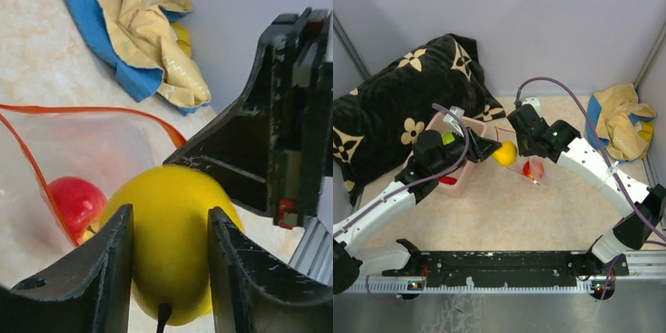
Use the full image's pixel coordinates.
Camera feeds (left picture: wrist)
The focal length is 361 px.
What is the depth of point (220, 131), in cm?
20.0
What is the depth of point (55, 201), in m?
0.377
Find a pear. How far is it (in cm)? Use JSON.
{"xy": [170, 241], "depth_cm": 13.6}
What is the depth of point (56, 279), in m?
0.078
